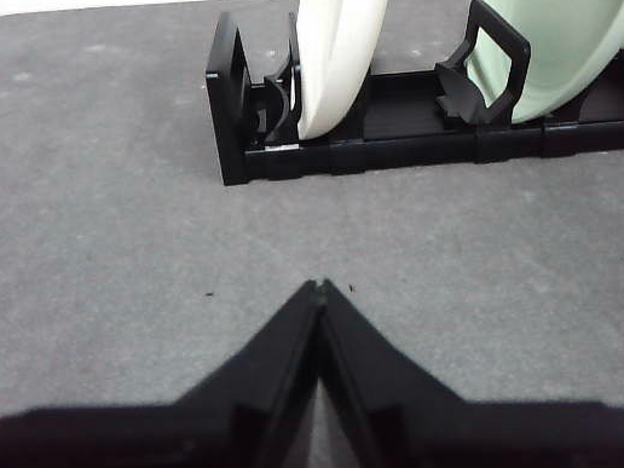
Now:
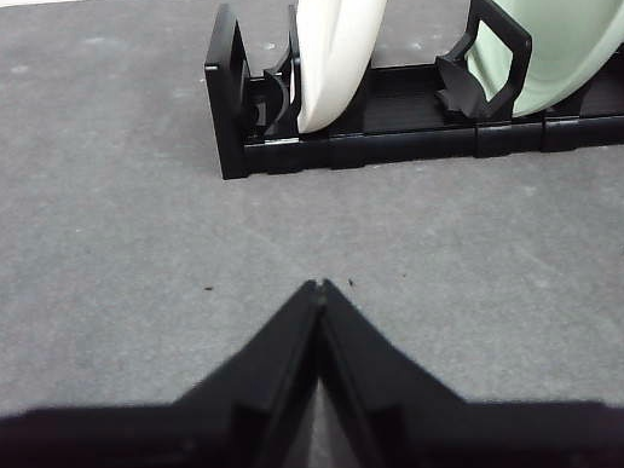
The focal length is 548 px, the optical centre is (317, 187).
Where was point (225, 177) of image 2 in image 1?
[226, 183]
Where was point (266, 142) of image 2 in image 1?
[267, 148]
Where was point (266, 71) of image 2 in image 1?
[267, 78]
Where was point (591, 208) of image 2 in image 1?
[591, 213]
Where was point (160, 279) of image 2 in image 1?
[161, 285]
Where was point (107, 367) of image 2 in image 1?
[108, 372]
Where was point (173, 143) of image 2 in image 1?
[174, 149]
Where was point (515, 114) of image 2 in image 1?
[514, 120]
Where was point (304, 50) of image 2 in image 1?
[304, 57]
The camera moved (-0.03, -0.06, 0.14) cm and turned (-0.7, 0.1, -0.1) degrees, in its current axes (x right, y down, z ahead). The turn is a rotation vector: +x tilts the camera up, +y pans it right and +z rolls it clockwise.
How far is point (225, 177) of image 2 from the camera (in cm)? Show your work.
Match in image 1: (226, 183)
Lens distortion: small
Corrected for the turn = (226, 183) rotated by (0.7, -0.1, 0.1) degrees = (225, 176)
Parallax in y = 176 - 177 = -1 px, too small to triangulate
Estimated depth ≈ 35.8 cm
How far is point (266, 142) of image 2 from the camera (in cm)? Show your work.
Match in image 1: (267, 148)
Lens distortion: small
Corrected for the turn = (267, 148) rotated by (0.7, -0.1, 0.1) degrees = (266, 141)
Parallax in y = 141 - 142 = -1 px, too small to triangulate
Estimated depth ≈ 35.1 cm
